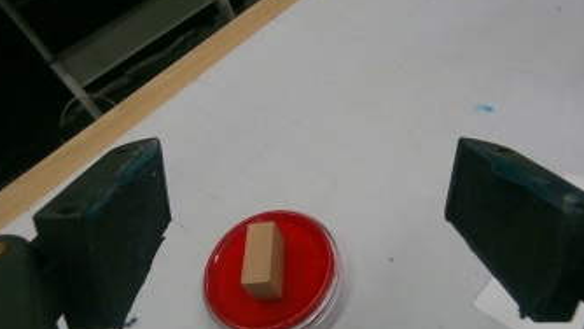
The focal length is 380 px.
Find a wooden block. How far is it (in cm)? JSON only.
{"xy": [261, 261], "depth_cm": 19.0}
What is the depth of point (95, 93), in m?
1.561
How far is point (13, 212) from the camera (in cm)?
37.3
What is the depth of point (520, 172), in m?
0.084
